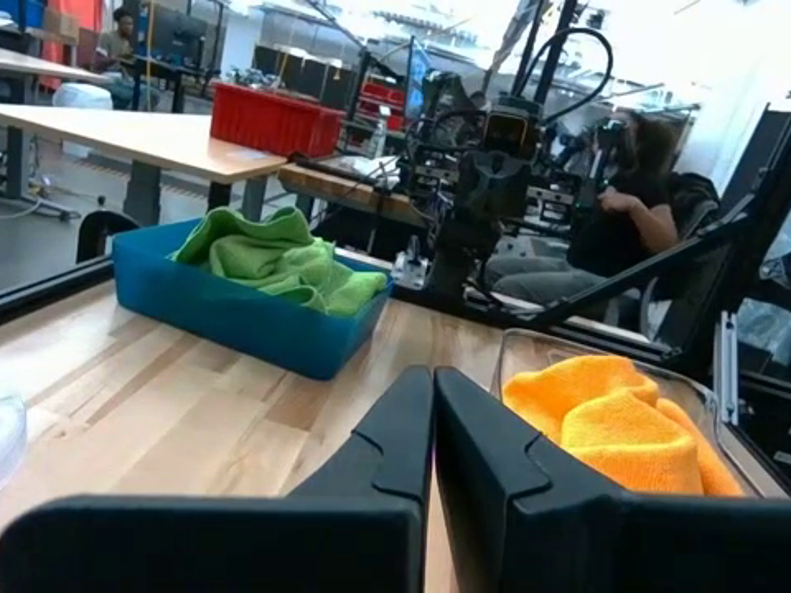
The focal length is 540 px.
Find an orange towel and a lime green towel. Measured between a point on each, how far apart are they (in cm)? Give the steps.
Orange towel: pixel (587, 401), depth ≈ 34.6 cm
Lime green towel: pixel (264, 254), depth ≈ 53.5 cm
Offset across the image ≈ 27.7 cm
Depth offset = 53.5 - 34.6 = 18.9 cm
Distance = sqrt(offset across the image^2 + depth offset^2) = sqrt(27.7^2 + 18.9^2) = 33.5 cm
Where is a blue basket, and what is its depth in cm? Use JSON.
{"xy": [305, 340], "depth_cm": 48.5}
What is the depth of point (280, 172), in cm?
177.7
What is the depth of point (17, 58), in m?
2.958
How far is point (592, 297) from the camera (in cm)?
75.9
